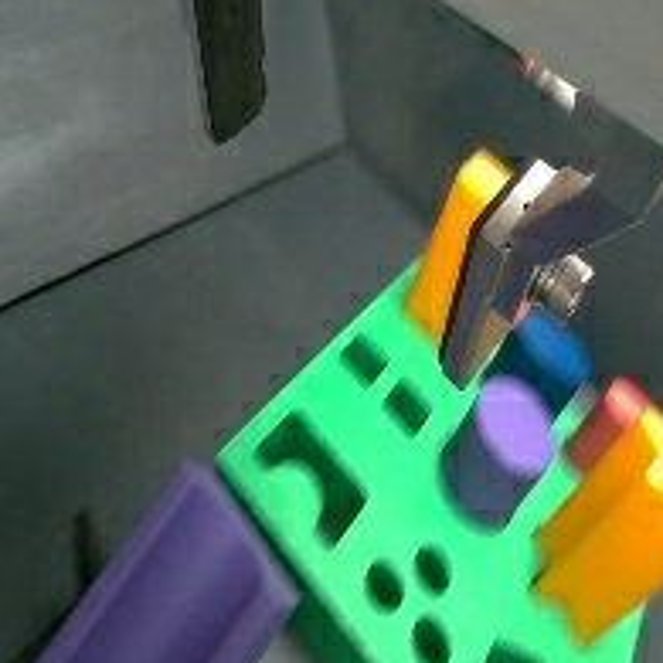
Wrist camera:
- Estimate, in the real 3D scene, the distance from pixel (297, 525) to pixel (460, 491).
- Somewhere around 4.0 inches.
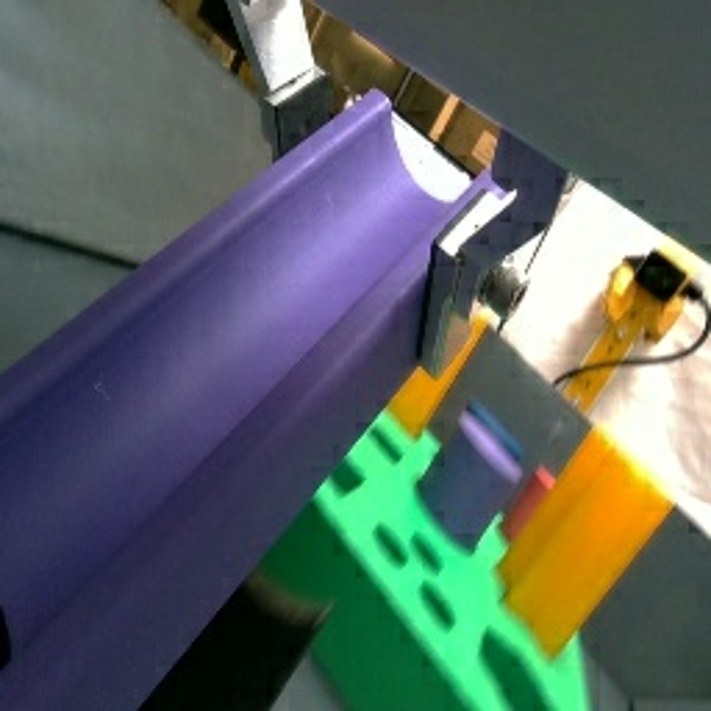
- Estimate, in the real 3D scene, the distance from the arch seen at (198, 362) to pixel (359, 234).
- Somewhere around 2.3 inches.
